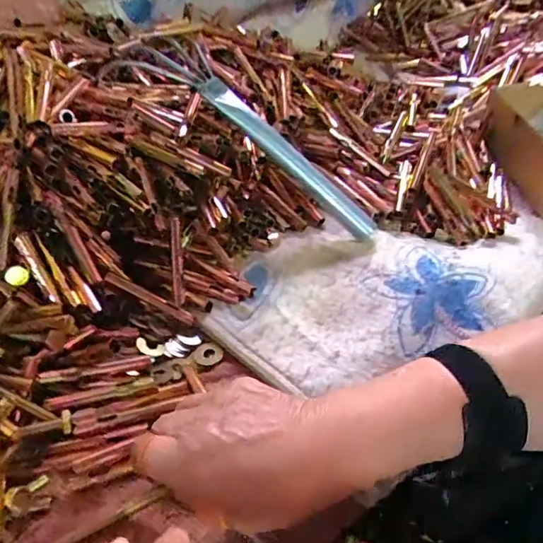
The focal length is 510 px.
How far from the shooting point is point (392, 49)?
2.898 ft

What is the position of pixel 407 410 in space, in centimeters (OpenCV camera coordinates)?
(7.4, 7.6, 27.8)

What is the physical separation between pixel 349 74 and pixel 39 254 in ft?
1.38

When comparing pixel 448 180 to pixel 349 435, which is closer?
pixel 349 435

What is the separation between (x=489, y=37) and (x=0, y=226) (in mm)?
792

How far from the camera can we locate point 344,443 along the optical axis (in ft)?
0.90

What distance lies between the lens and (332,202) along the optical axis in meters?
0.51

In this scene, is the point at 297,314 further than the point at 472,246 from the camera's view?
No

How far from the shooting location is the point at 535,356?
0.29 m

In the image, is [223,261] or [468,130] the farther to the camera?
[468,130]

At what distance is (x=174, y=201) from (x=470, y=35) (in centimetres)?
65.1

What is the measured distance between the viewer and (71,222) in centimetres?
44.0

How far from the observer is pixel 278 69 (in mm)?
600

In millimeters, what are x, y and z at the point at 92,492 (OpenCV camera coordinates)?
(-120, 147, 339)

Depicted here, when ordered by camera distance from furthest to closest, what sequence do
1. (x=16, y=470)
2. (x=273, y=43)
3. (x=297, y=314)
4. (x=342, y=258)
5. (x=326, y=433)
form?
(x=273, y=43)
(x=342, y=258)
(x=297, y=314)
(x=16, y=470)
(x=326, y=433)

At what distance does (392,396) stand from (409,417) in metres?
0.01

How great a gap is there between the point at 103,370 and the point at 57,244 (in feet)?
0.40

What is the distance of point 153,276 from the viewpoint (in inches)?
19.12

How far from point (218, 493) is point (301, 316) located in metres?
0.19

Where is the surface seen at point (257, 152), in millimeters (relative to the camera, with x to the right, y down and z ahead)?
(-14, -119, 506)

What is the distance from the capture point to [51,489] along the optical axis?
34.4 cm

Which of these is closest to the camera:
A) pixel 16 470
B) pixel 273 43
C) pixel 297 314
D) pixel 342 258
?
pixel 16 470

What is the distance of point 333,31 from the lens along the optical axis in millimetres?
1002
